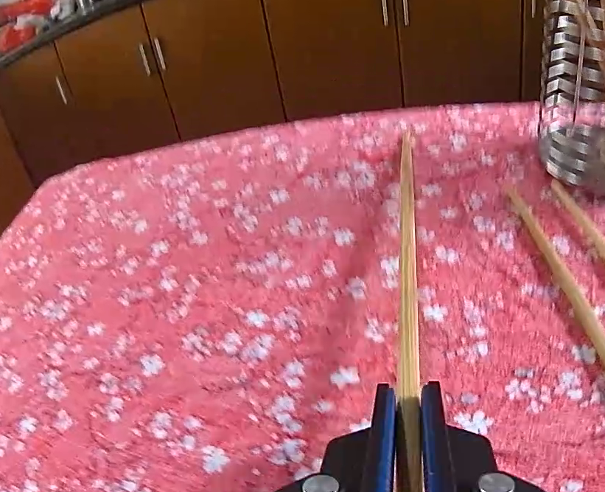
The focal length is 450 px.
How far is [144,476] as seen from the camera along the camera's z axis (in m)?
0.153

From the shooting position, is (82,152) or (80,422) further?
(82,152)

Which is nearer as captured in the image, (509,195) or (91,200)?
(509,195)

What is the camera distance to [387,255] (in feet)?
0.707

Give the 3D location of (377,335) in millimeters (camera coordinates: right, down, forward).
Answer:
(30, 36, 179)

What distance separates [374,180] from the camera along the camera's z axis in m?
0.269

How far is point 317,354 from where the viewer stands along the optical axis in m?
0.179

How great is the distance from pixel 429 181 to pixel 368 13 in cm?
109.6

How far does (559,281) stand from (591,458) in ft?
0.277

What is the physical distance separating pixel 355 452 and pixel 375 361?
8.7cm

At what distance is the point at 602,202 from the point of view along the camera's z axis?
0.693ft

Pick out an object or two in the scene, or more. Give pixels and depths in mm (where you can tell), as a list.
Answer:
- wooden chopstick (408, 262)
- pink floral cloth (176, 321): 214 mm

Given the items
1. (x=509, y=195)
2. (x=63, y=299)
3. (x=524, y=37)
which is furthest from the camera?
(x=524, y=37)

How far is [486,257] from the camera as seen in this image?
0.199m

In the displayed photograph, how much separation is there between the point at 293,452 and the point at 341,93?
129.9 centimetres

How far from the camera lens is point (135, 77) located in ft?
4.411

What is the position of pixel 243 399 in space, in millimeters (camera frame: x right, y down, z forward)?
(-25, 59, 171)

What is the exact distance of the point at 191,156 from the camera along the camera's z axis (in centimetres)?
35.4
